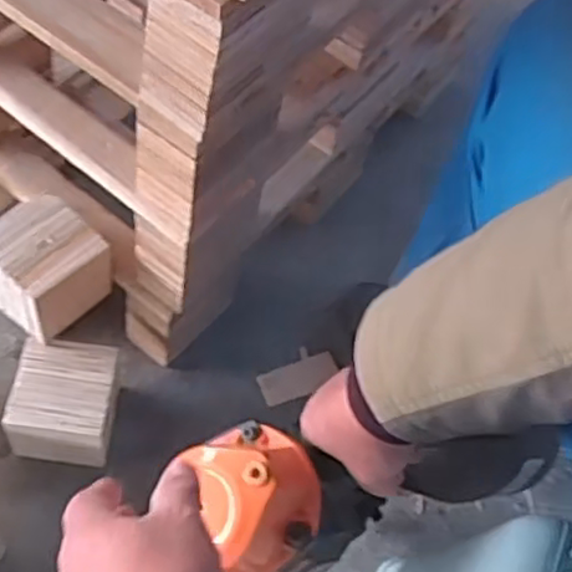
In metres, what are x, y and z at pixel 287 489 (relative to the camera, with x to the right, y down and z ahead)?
(0.001, 0.143, 0.570)

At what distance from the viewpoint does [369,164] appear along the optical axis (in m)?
1.084

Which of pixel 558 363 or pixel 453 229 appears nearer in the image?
pixel 558 363

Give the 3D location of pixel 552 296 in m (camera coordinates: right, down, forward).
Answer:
(0.137, 0.005, 0.414)

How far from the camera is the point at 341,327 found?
93.0 cm

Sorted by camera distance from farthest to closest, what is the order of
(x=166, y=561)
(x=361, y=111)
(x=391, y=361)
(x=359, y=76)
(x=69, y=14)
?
(x=361, y=111) → (x=359, y=76) → (x=69, y=14) → (x=391, y=361) → (x=166, y=561)

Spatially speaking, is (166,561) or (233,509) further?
(233,509)

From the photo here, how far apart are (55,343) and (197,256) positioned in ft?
0.586

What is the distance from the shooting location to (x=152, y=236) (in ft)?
2.336

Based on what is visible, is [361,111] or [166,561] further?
[361,111]

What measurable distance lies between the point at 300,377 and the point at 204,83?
46.3 cm

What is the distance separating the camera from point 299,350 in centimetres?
91.6

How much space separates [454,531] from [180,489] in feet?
1.647

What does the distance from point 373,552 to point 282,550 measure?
11.44 inches

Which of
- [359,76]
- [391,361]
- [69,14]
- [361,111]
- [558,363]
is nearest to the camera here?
[558,363]

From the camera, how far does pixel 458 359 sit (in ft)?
1.505

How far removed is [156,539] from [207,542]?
2.5cm

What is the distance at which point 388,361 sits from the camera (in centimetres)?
49.6

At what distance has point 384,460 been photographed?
0.552m

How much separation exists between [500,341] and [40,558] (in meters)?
0.536

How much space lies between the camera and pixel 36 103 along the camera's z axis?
27.72 inches

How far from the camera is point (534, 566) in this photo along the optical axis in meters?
0.548

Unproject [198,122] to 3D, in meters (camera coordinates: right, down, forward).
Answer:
(-0.062, -0.115, 0.543)
